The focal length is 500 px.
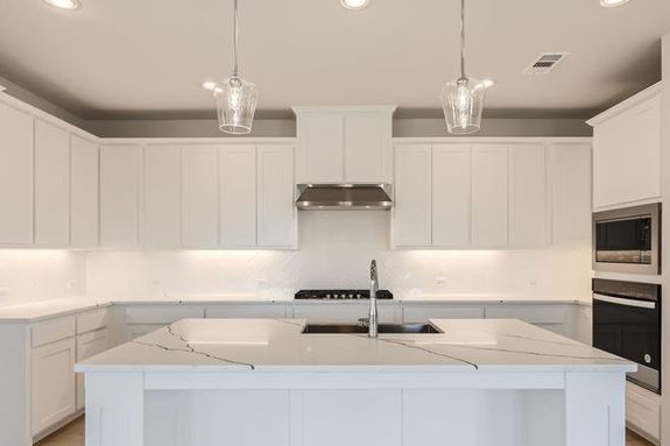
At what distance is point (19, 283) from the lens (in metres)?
4.06

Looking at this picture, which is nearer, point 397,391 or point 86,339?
point 397,391

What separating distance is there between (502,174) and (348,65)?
1.87 meters

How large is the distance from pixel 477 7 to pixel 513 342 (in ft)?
6.03

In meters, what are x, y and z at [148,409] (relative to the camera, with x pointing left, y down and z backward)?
(0.73, 0.73, -1.93)

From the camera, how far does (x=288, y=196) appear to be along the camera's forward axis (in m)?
4.69

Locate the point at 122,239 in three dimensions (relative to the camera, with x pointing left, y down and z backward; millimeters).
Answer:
(1972, 163, -4709)

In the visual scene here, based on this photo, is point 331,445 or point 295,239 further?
point 295,239

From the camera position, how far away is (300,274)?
16.2 feet

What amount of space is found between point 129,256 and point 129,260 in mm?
35

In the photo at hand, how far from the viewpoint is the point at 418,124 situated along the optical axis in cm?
499

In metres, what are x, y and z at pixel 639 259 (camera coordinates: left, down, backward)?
(-2.00, 0.24, -3.19)

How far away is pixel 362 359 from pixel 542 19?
7.54 ft

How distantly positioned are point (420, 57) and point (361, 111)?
3.80ft

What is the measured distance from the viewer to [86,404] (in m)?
1.77

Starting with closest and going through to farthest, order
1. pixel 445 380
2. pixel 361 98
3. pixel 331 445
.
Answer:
pixel 445 380, pixel 331 445, pixel 361 98

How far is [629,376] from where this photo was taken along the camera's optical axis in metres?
3.29

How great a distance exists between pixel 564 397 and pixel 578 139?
3.41 metres

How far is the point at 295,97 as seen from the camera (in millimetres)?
4344

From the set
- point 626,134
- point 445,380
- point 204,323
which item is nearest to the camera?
point 445,380

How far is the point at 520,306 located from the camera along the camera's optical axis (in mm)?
4288

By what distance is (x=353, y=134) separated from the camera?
4.58 meters

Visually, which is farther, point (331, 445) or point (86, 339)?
point (86, 339)
